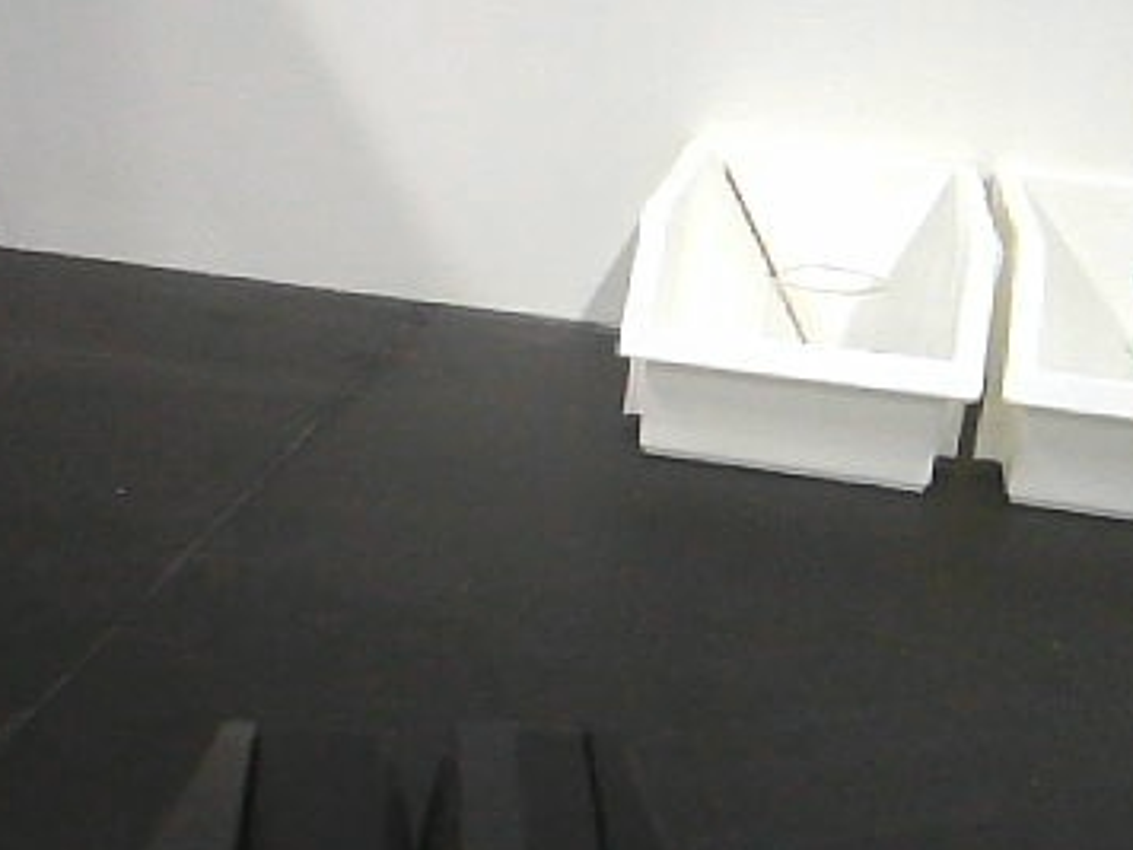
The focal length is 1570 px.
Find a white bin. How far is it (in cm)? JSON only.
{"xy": [838, 370], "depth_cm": 68.6}
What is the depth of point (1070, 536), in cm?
65.5
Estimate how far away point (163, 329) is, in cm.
85.8
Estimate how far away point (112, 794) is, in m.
0.45
